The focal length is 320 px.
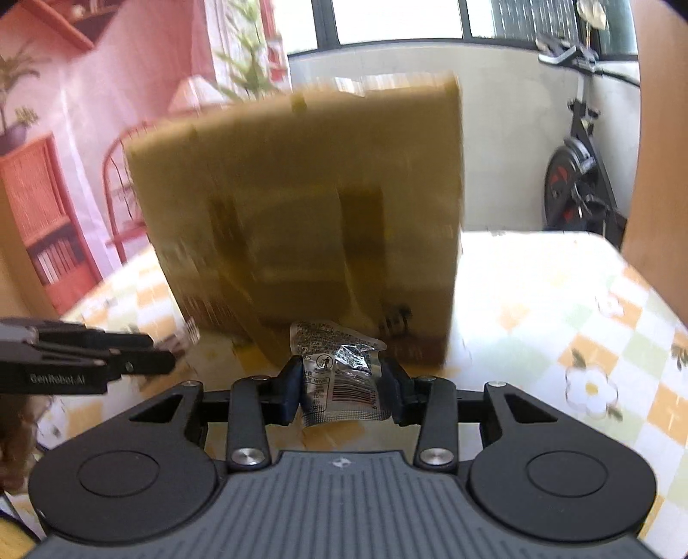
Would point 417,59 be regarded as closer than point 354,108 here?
No

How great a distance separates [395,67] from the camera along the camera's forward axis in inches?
51.28

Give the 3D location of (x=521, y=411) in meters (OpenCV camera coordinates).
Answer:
(0.049, 0.034, 0.073)

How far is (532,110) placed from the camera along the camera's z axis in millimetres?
1224

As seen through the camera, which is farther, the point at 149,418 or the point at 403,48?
the point at 403,48

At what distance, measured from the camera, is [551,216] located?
1262mm

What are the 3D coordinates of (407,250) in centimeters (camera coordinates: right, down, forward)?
(4.3, -2.5, 20.9)

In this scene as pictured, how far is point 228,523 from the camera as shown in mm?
38

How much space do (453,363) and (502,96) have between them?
1571 mm

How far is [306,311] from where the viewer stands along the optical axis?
0.262m

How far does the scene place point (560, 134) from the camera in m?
1.231

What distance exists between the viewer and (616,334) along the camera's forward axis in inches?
9.76

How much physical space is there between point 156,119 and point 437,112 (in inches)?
44.39

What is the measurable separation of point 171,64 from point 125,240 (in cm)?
66.5

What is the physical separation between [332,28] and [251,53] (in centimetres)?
56.5

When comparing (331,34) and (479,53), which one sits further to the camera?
(331,34)

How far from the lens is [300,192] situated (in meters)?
0.206

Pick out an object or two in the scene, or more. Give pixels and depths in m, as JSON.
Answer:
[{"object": "exercise bike", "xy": [576, 185], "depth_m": 0.770}, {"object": "table", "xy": [580, 322], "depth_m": 0.276}, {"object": "crumpled silver foil snack packet", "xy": [339, 370], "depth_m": 0.133}]
